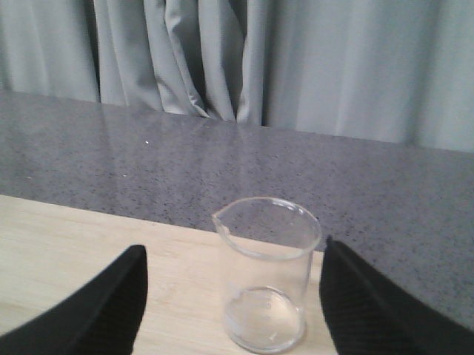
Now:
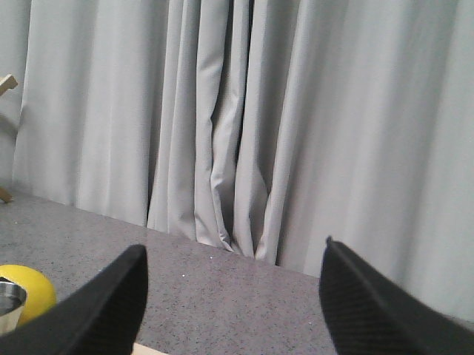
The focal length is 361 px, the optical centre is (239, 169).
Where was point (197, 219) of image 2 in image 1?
[160, 83]
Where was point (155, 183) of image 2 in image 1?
[98, 42]
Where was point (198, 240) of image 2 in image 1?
[166, 110]
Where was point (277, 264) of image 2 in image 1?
[264, 123]
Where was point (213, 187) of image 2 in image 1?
[170, 31]
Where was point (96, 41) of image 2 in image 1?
out of view
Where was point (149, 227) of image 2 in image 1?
[103, 102]
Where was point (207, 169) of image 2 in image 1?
[159, 6]
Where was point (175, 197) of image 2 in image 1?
[126, 56]
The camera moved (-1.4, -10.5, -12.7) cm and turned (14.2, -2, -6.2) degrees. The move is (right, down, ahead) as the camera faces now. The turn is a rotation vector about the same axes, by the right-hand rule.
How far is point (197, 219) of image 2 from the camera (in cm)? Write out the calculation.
In image 1: (160, 83)
Lens distortion: small
With the camera's turn undone = (160, 83) rotated by (-14.2, 2, 6.2) degrees = (180, 167)
Parallax in y = 167 - 219 = -52 px
Pixels from centre = 167 - 169 = -2 px
Depth = (focal length × move down - pixels from centre × move ahead) / parallax = (361 × (-10.5) - (-2) × (-12.7)) / (-52) = (-3790.5 - 25.4) / (-52) = -3815.9 / (-52) = 73.4 cm
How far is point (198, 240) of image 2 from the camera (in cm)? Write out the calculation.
In image 1: (166, 110)
Lens distortion: small
With the camera's turn undone = (166, 110) rotated by (-14.2, 2, 6.2) degrees = (182, 193)
Parallax in y = 193 - 240 = -47 px
Pixels from centre = 193 - 169 = 24 px
Depth = (focal length × move down - pixels from centre × move ahead) / parallax = (361 × (-10.5) - 24 × (-12.7)) / (-47) = (-3790.5 - (-304.8)) / (-47) = -3485.7 / (-47) = 74.2 cm
